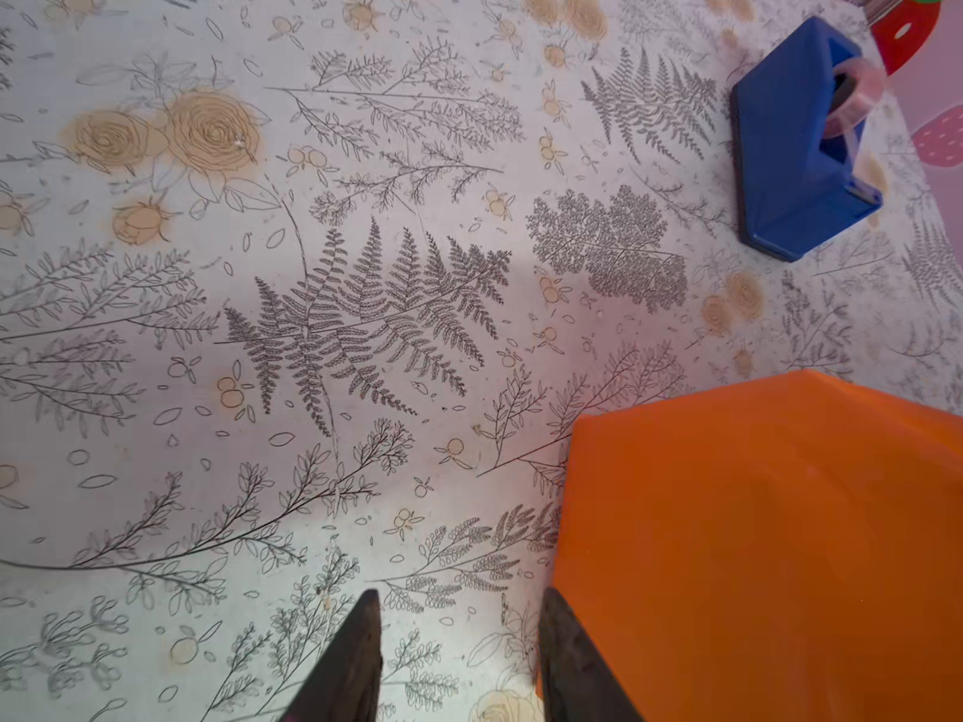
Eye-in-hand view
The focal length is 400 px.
Prompt: If the robot's other arm moved the blue tape dispenser into line with this gripper, toward which side of the image would it move it? Return JSON.
Response: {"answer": "left"}

Prompt: With a forward move of 38 centimeters, do the fingertips end up short of where they'd be level with the blue tape dispenser? Return JSON.
Response: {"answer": false}

Prompt: I need the gripper to get closer to the blue tape dispenser. In the image, should it go down or up? Return JSON.
Response: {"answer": "up"}

